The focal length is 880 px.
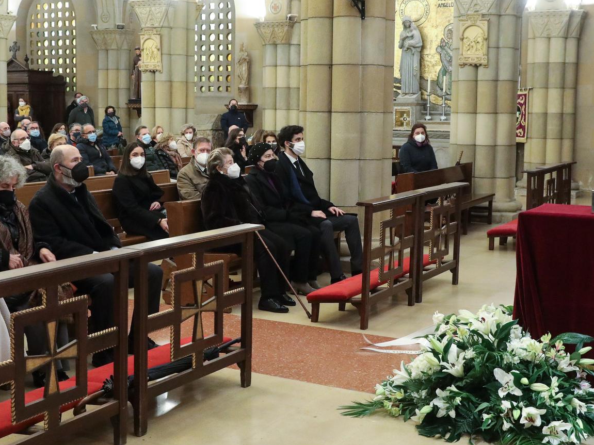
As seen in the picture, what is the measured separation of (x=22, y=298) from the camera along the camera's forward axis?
16.1ft

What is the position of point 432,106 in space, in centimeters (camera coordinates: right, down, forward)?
(312, -268, 2040)

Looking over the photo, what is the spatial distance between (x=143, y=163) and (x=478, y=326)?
3.73 m

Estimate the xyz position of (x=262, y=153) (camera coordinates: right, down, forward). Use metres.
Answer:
(-0.30, -0.59, 7.59)

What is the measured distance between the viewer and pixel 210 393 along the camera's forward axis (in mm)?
4805

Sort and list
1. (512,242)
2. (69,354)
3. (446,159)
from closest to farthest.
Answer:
(69,354)
(512,242)
(446,159)

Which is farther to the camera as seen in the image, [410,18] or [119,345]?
[410,18]

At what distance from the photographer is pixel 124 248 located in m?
3.99

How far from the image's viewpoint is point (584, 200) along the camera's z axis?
50.8 ft

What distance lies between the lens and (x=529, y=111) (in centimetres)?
1673

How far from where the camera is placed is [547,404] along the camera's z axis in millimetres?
4112

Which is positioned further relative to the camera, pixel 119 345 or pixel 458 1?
pixel 458 1

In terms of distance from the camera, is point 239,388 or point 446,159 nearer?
point 239,388

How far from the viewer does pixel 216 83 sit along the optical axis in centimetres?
2336

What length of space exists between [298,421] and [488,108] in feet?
29.1

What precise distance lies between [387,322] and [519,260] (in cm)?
192

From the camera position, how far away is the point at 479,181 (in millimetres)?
12635

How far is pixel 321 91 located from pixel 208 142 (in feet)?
4.19

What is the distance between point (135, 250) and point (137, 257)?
0.03m

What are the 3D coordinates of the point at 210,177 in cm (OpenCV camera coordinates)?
(-68, -35, 688)

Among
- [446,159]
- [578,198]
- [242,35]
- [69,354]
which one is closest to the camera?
[69,354]

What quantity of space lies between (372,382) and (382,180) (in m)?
3.55

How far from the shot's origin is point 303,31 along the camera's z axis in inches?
322
